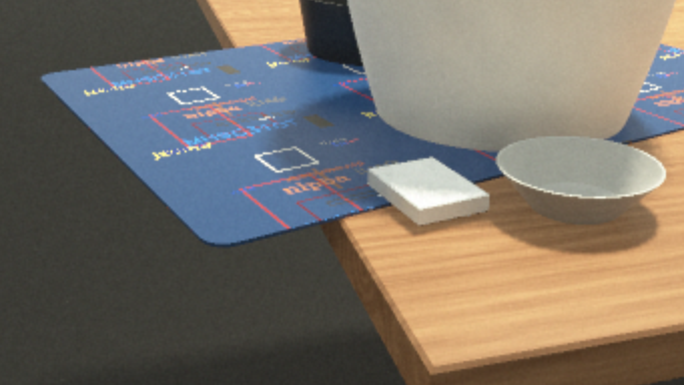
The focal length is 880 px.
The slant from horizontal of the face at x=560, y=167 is 50 degrees.
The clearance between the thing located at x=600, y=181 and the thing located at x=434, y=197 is 0.013 metres.
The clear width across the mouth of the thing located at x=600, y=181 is 0.086 metres.
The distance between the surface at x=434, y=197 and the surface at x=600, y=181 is 0.105 metres.
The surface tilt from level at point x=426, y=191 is 0 degrees.
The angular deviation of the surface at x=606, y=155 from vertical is 40 degrees.
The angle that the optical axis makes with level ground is 24 degrees.
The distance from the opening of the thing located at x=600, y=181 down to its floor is 0.021 metres.
